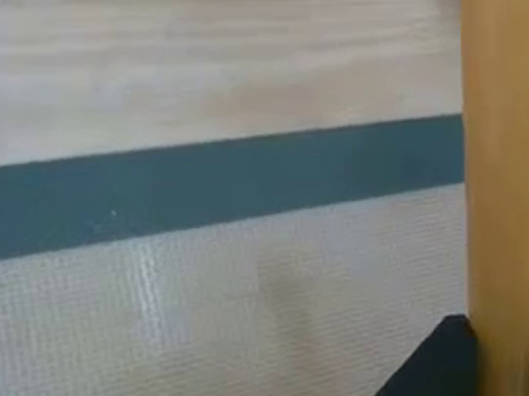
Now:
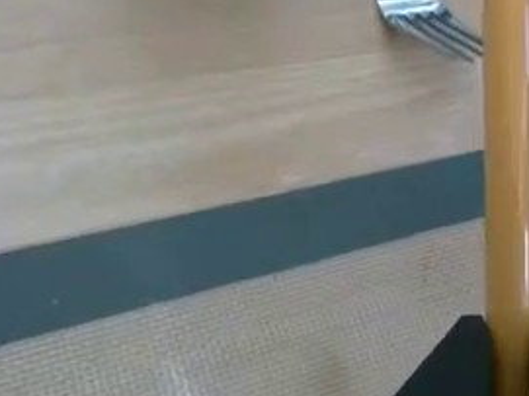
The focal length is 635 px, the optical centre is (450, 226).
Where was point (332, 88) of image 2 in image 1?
[386, 28]
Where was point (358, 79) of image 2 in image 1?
[411, 20]
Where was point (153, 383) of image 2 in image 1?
[204, 302]
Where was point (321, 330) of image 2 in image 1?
[359, 268]
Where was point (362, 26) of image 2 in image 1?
out of view
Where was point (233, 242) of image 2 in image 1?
[283, 175]
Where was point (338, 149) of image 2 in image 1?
[387, 91]
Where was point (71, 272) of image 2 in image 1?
[129, 187]
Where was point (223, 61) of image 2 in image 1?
out of view
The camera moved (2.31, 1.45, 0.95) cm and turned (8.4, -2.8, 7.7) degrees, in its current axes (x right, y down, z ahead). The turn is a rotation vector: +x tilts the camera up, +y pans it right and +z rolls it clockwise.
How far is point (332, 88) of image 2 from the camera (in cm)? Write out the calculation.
Match in image 1: (386, 28)
Lens distortion: small
With the camera's turn undone = (386, 28) rotated by (-8.4, 2.8, -7.7) degrees = (400, 135)
Shift in x = 400 − 332 = 68 px
Pixels from centre = 400 − 450 = -50 px
Depth = (focal length × move right − pixels from centre × move ahead) / shift = (635 × 2.31 − (-50) × 0.95) / 68 = (1466.85 − (-47.5)) / 68 = 1514.35 / 68 = 22.3 cm
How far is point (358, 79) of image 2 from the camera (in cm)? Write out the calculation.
Match in image 1: (411, 20)
Lens distortion: small
With the camera's turn undone = (411, 20) rotated by (-8.4, 2.8, -7.7) degrees = (423, 124)
Shift in x = 423 − 358 = 65 px
Pixels from centre = 423 − 450 = -27 px
Depth = (focal length × move right − pixels from centre × move ahead) / shift = (635 × 2.31 − (-27) × 0.95) / 65 = (1466.85 − (-25.65)) / 65 = 1492.5 / 65 = 23.0 cm
